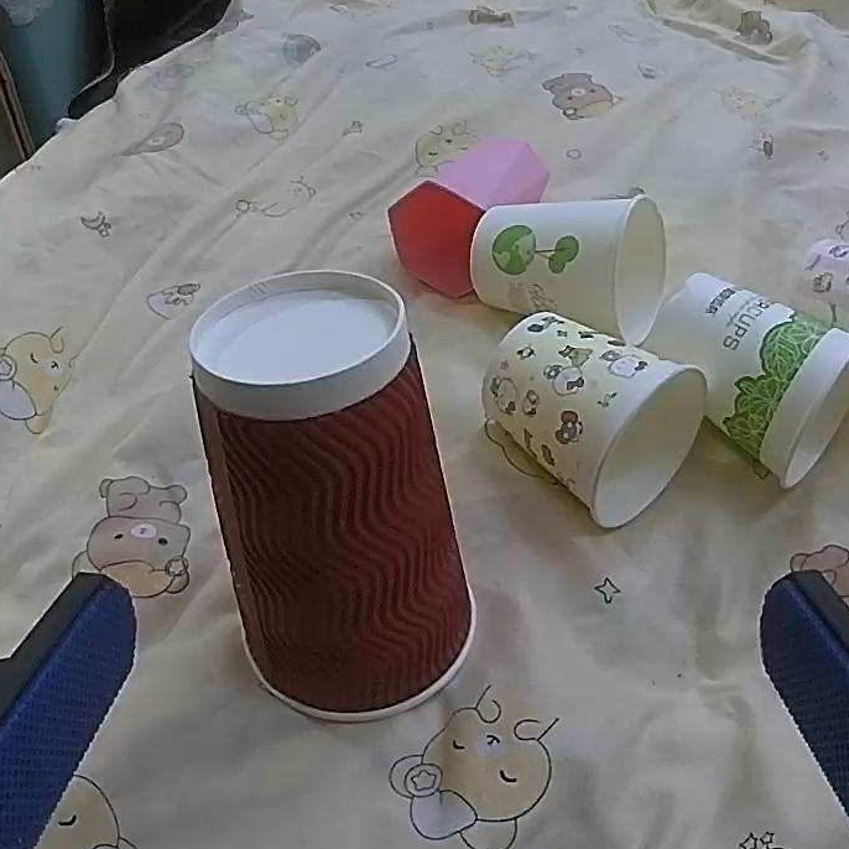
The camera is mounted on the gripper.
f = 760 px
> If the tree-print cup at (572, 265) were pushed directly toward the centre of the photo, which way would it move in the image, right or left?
left
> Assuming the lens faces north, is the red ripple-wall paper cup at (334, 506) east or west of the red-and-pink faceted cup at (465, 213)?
west
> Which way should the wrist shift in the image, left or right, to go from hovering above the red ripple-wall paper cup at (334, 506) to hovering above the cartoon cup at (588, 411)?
right
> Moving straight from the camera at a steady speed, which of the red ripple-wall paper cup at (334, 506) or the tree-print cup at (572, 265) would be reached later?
the tree-print cup
